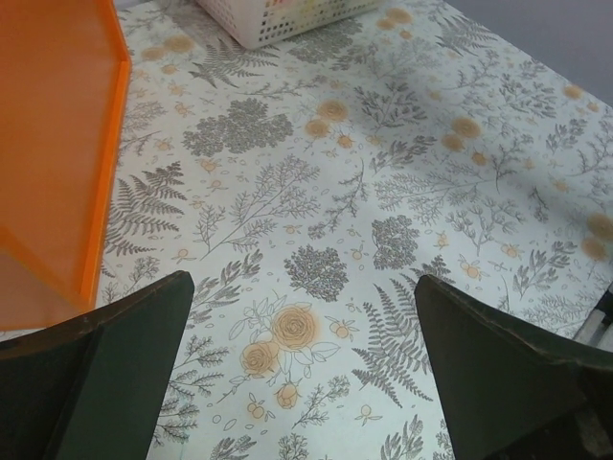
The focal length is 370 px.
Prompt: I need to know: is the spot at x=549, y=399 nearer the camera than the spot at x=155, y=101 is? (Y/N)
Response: Y.

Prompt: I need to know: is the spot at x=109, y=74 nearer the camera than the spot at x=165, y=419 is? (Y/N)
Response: N.

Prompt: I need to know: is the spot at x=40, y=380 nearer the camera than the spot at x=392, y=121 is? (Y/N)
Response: Y.

